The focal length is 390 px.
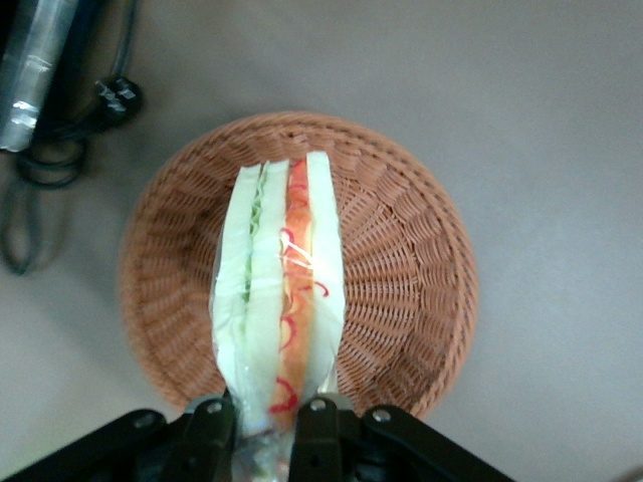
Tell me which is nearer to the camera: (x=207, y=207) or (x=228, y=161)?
(x=228, y=161)

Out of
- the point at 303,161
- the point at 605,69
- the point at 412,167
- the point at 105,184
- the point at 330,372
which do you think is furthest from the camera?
the point at 105,184

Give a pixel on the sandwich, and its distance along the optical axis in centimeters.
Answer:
(280, 301), 13.3 centimeters

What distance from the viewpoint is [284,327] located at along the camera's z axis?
12.9cm

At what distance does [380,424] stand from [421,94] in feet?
0.969

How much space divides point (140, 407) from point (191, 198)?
0.785 ft

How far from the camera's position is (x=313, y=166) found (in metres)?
0.171

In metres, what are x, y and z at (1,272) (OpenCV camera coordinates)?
(-0.336, 0.028, 0.404)

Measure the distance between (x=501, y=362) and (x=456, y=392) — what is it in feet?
0.166

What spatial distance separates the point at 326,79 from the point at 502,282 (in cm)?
23.8

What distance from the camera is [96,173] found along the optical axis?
37.5 centimetres

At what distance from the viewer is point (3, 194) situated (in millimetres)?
389

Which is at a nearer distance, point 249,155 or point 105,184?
point 249,155

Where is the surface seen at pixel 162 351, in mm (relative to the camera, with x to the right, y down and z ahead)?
(-144, 94, 345)

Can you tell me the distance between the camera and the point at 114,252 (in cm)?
38.6

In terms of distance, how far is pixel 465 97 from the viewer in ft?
1.076

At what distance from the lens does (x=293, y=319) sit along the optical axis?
131 mm

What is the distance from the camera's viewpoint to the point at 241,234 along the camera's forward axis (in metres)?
0.148
